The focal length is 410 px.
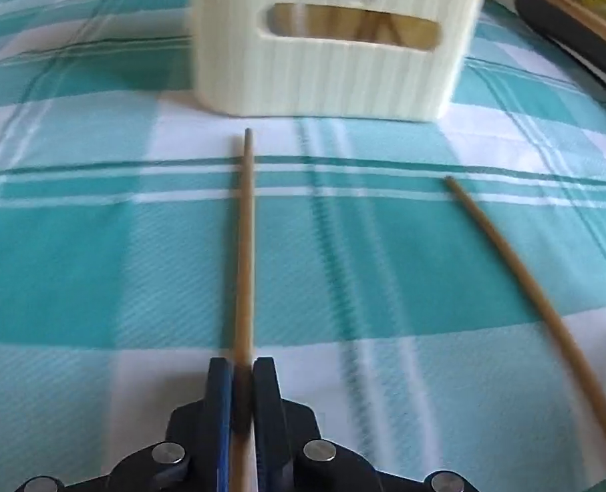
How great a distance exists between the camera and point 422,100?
0.23 meters

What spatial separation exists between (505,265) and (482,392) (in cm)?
6.6

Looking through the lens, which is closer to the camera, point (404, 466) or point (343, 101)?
point (404, 466)

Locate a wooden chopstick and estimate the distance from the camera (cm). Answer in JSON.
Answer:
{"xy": [246, 239], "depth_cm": 15.8}

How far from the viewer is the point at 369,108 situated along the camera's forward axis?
0.22 meters

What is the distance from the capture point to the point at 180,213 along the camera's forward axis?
0.536ft

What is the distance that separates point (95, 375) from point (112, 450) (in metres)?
0.03

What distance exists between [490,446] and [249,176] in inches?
5.76

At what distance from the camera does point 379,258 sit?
16.3 cm

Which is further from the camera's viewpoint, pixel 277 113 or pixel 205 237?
pixel 277 113

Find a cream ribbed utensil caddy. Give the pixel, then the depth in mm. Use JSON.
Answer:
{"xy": [333, 19], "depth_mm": 180}

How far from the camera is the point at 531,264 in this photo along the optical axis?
175 millimetres

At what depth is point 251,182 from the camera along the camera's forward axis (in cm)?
17.9

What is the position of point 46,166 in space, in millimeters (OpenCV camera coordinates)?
(-125, -41, 173)

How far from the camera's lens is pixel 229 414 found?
90mm

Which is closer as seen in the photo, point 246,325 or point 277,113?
point 246,325

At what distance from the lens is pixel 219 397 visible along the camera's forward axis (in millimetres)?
94

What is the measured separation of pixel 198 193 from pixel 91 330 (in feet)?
0.25

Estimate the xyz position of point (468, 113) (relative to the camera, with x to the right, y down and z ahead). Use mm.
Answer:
(118, -92, 262)
